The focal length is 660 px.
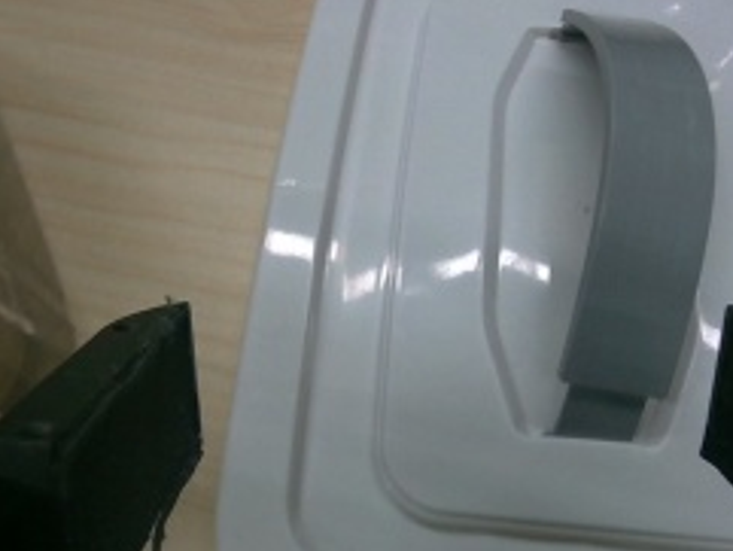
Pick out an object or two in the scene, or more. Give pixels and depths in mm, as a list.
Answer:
- lid [390,281]: 173 mm
- grey handle [646,217]: 135 mm

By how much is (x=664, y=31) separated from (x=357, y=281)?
0.326 ft

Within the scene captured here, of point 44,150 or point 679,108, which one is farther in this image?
point 44,150

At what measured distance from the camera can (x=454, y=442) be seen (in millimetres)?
155

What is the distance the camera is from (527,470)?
0.149 meters

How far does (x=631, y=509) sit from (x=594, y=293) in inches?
1.96

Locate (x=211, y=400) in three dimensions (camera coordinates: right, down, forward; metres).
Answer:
(-0.040, 0.033, 0.173)

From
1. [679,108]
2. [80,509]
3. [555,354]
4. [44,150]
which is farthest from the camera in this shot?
[44,150]

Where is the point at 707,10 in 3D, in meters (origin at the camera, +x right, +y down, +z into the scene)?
(0.108, -0.084, 0.205)

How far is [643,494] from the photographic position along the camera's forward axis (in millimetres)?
144

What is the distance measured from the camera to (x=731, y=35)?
20.0 cm

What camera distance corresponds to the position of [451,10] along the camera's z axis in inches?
8.43

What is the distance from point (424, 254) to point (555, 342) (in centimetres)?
4.1

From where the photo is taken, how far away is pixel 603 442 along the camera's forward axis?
149 millimetres

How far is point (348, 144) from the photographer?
0.194 meters

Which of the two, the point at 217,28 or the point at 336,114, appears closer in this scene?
the point at 336,114

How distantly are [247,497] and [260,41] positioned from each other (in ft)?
0.491

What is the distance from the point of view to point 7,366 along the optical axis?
0.182m
